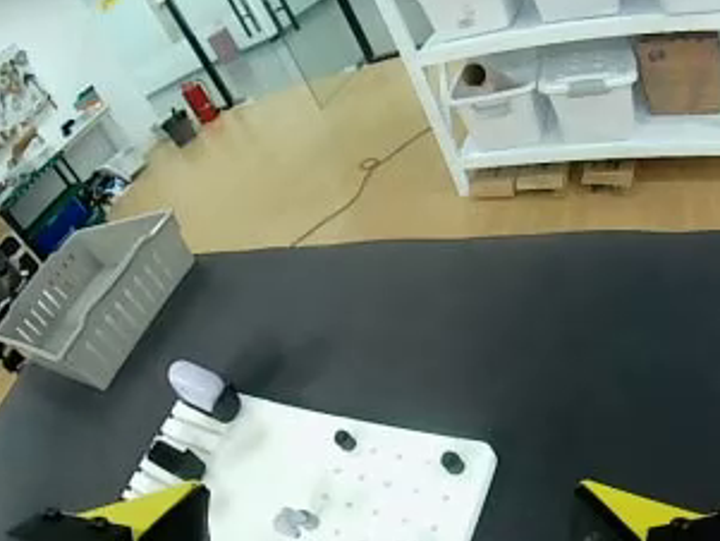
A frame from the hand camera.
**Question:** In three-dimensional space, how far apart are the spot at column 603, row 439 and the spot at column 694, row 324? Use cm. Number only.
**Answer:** 10.2

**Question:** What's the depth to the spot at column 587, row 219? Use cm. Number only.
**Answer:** 149.0

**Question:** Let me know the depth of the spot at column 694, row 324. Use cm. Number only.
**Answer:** 27.5

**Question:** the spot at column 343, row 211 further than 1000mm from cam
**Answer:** Yes.

